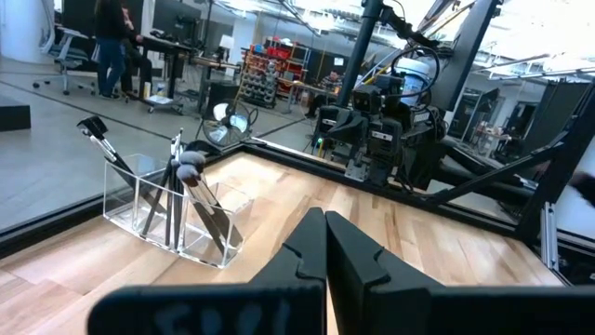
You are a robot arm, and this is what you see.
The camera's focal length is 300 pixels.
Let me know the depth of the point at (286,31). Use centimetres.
339 centimetres from the camera.
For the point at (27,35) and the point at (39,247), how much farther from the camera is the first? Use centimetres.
284 centimetres.
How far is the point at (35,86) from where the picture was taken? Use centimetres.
Estimated at 265 centimetres.
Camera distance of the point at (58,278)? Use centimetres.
That's 24 centimetres.
